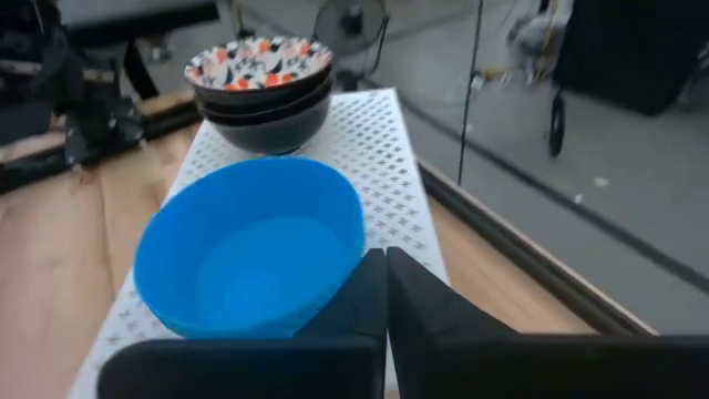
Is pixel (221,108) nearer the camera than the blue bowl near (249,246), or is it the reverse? blue bowl near (249,246)
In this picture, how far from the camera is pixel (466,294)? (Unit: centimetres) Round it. 36
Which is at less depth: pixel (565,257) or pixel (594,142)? pixel (565,257)
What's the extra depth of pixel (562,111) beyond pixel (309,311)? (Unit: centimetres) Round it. 178
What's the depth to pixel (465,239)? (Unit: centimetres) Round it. 41
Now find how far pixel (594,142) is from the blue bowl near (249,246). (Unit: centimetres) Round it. 221
